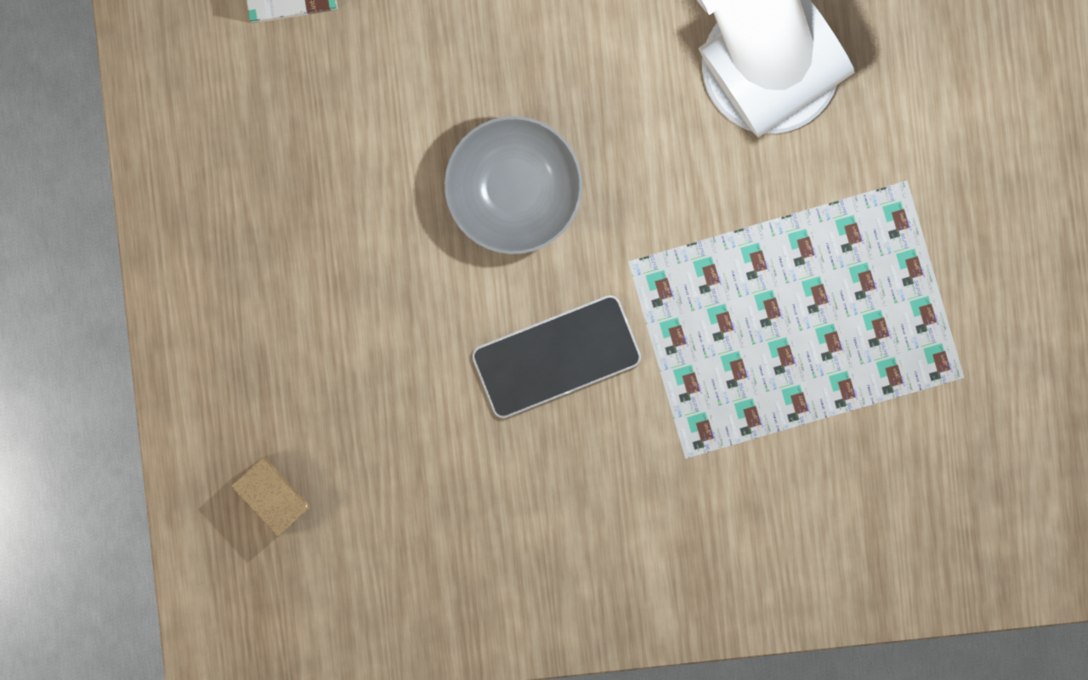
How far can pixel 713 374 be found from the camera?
4.50 m

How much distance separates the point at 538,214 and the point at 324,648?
495 millimetres

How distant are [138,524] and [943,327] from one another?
132.9cm

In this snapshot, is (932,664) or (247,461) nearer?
(247,461)

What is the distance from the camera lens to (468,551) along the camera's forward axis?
4.50m

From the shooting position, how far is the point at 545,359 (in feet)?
14.74

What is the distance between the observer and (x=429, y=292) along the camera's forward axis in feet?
14.76

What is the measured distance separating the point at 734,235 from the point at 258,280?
0.49 meters

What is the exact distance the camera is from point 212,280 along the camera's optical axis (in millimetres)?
4500

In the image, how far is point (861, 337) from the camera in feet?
14.76

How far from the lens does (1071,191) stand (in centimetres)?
449.7

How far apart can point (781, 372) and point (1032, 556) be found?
0.32 m

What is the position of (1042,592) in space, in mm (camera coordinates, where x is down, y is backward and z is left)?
(258, -4506, -510)

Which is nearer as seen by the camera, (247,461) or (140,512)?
(247,461)

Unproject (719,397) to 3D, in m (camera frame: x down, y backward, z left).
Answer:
(0.059, -4.502, -0.180)

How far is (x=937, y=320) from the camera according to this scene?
4500 mm
